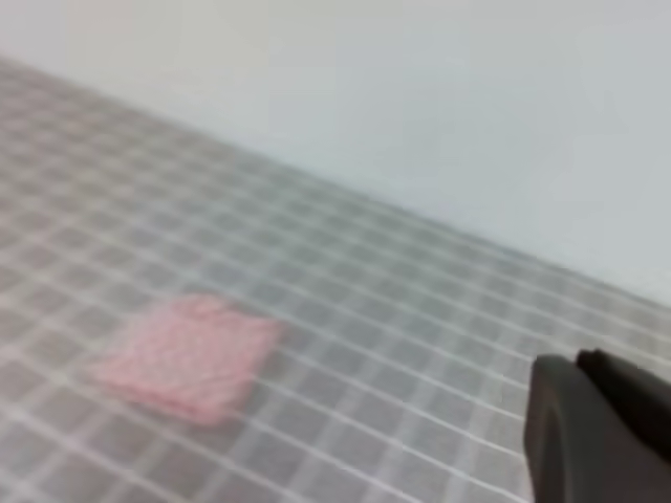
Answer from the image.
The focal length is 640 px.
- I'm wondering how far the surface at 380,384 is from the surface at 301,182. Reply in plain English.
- Measured point to point, the surface at 301,182 and the surface at 380,384 are 343 millimetres apart.
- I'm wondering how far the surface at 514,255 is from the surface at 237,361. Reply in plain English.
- Measured point to point, the surface at 237,361 and the surface at 514,255 are 382 millimetres apart.
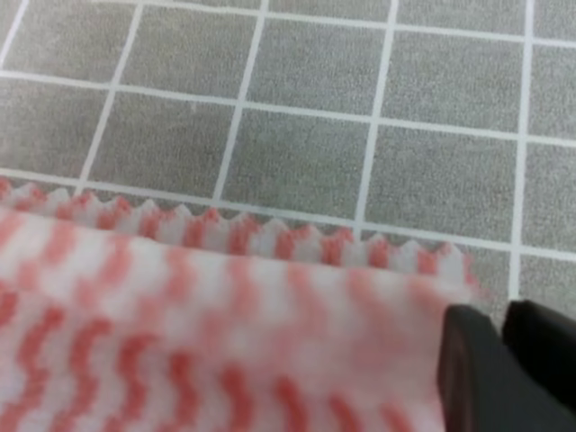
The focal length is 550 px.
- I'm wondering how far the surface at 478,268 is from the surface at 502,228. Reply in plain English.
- Measured point to point, the surface at 502,228 and the surface at 478,268 are 16 millimetres apart.
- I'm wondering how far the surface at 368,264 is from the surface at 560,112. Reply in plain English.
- Measured point to point, the surface at 560,112 and the surface at 368,264 are 86 millimetres apart.
